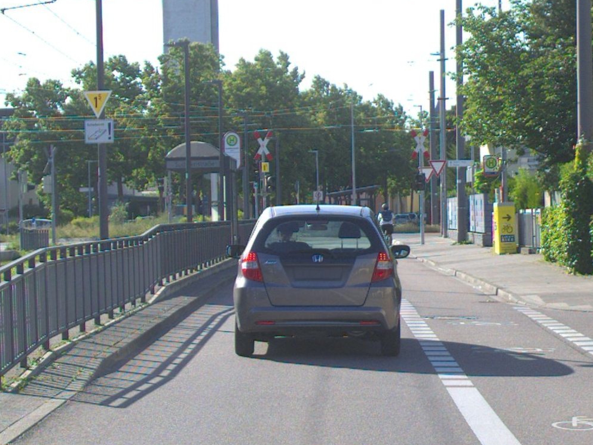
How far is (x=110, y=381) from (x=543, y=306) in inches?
541

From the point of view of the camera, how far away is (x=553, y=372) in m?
18.9

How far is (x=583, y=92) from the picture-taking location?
156 ft

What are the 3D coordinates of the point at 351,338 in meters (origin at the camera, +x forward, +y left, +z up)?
(20.25, -0.54, -1.14)

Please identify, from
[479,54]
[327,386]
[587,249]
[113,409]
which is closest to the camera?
[113,409]

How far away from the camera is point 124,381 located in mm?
17628

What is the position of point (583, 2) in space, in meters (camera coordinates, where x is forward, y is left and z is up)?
(49.61, -6.99, 5.32)

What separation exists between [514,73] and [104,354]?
30.8 m

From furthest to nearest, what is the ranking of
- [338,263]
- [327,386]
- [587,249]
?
[587,249] → [338,263] → [327,386]

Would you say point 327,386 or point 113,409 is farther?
point 327,386

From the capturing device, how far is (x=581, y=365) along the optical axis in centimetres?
1974

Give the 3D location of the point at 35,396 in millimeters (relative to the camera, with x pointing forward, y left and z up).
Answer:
(16456, 2085, -1381)

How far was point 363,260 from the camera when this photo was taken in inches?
767

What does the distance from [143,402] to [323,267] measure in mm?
4026

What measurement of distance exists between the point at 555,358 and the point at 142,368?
4.14 m

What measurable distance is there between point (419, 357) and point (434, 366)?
0.67 meters

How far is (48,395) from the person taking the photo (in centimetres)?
1654

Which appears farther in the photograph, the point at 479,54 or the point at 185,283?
the point at 479,54

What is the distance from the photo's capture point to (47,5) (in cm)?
4056

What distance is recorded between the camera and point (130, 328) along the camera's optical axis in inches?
917

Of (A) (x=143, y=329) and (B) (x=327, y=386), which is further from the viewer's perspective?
(A) (x=143, y=329)

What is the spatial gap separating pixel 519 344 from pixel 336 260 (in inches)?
144

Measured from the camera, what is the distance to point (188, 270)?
111 ft
